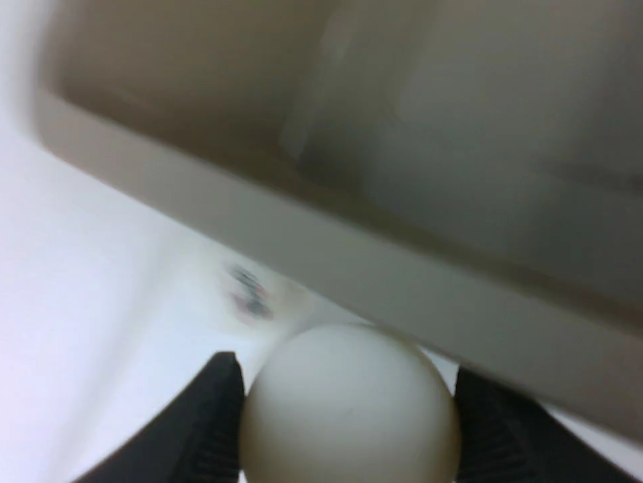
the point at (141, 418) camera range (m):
0.254
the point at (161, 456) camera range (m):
0.080
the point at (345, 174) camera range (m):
0.238
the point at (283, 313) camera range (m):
0.234
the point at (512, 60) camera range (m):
0.221
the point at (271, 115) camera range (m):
0.222
